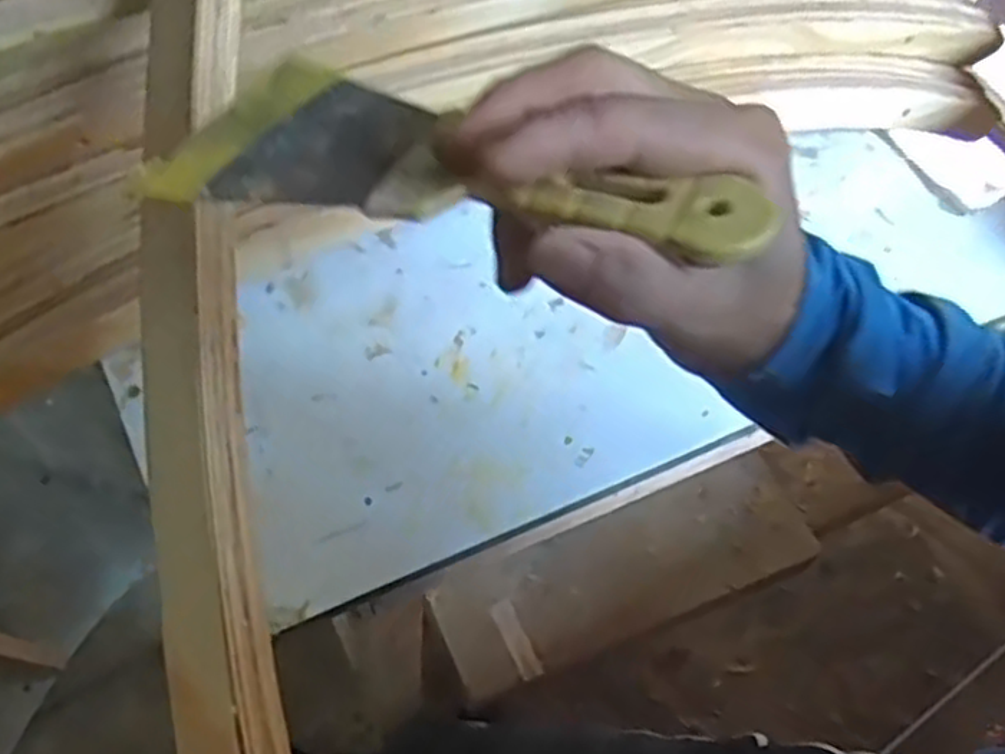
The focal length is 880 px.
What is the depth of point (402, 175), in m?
0.278
